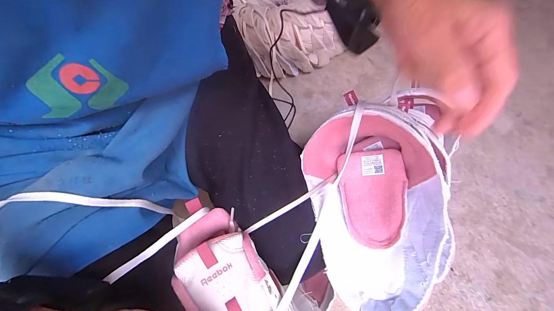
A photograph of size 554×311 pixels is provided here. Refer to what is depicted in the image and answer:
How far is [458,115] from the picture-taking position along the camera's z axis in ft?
0.60

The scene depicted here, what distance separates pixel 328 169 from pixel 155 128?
21.8 cm

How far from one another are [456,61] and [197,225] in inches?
11.11

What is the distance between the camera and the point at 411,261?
254 mm

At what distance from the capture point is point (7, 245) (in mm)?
245

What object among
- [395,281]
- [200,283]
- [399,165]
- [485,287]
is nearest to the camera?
[200,283]

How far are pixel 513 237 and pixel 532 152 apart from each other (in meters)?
0.28

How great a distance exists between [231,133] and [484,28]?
235 millimetres

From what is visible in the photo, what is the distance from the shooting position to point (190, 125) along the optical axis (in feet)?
1.04

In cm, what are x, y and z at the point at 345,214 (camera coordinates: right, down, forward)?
(8.0, 7.0, 30.4)

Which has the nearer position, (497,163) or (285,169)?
(285,169)

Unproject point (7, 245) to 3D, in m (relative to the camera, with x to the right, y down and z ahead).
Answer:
(-0.254, 0.085, 0.245)

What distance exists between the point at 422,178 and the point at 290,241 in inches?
6.10

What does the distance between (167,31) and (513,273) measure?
0.87 meters

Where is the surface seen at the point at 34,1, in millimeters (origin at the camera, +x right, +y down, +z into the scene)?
(-142, -90, 152)

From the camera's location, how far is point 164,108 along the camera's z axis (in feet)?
0.97

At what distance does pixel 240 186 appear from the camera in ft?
0.94

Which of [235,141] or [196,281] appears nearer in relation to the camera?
[196,281]

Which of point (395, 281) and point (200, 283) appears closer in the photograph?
point (200, 283)

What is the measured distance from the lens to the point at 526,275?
0.63 meters

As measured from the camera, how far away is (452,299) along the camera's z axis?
59.8 centimetres

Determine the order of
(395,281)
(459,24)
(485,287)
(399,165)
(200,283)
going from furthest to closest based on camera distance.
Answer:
(485,287) → (399,165) → (395,281) → (200,283) → (459,24)

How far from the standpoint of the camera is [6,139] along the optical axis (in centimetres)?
24.7
